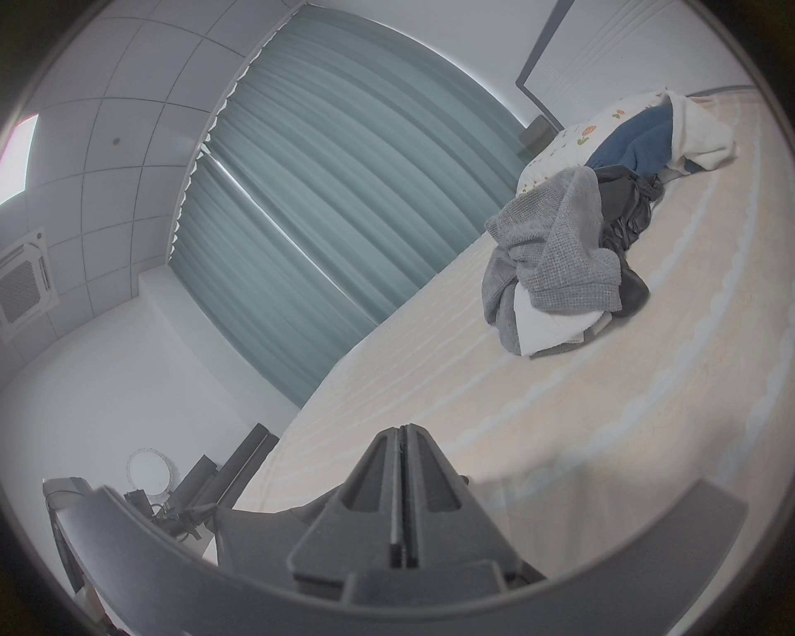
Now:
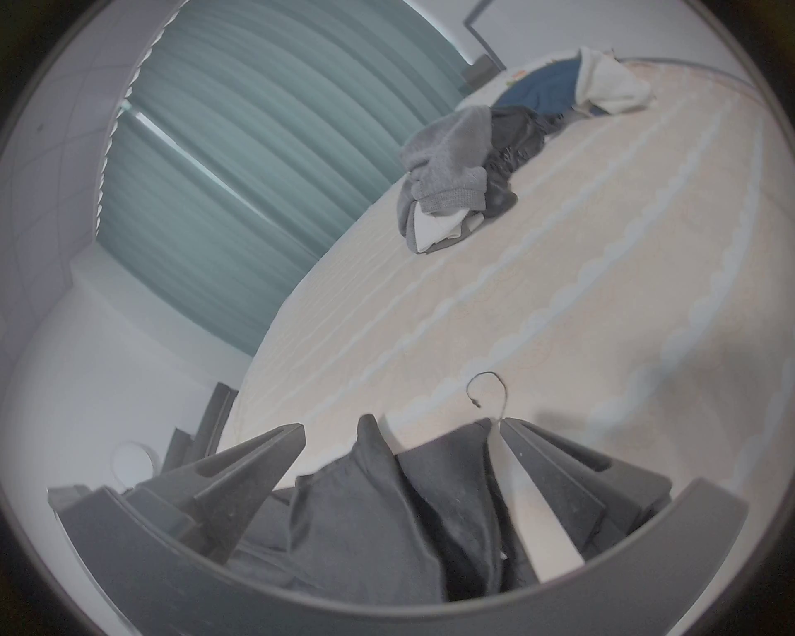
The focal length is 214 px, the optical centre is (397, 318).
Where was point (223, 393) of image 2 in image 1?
[260, 435]
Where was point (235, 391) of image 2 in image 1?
[274, 437]
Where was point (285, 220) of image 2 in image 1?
[349, 282]
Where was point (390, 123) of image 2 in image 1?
[455, 192]
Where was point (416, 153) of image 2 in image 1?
[517, 227]
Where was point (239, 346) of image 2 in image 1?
[287, 394]
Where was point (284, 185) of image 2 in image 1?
[351, 249]
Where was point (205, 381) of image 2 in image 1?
[245, 418]
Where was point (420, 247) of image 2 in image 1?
[525, 350]
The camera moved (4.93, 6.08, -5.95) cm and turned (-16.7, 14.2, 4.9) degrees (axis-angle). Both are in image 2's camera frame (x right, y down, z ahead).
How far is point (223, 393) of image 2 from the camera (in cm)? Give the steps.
Match in image 1: (260, 435)
Lens distortion: too large to triangulate
Depth by eye ~ 177.6 cm
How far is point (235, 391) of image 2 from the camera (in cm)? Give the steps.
Match in image 1: (274, 437)
Lens distortion: too large to triangulate
Depth by eye ~ 186.7 cm
